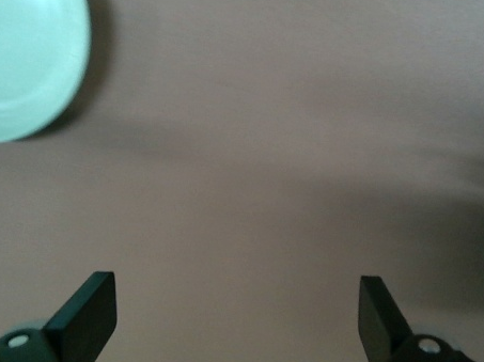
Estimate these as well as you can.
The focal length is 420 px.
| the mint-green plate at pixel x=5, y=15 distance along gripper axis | 17.1 cm |
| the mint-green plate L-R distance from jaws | Left by 19.3 cm |
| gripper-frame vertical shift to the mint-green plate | Up by 14.7 cm |
